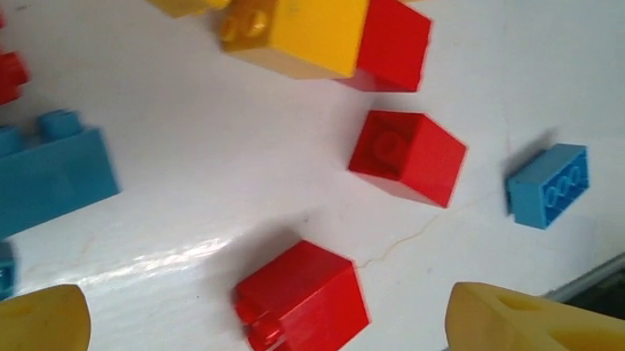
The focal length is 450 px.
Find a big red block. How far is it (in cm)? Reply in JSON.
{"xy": [300, 306], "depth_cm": 16.3}
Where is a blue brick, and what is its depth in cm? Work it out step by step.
Pixel: (547, 185)
Endpoints: (531, 160), (567, 206)
Apparent size = √((567 − 531)² + (206 − 160)²) = 58 px
Actual size ≈ 3.9 cm
Distance from the camera = focal length × actual size / apparent size = 450 × 3.9 / 58 = 30.3 cm
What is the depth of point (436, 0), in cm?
23.6
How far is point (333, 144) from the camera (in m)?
0.21
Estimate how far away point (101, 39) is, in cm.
14.6
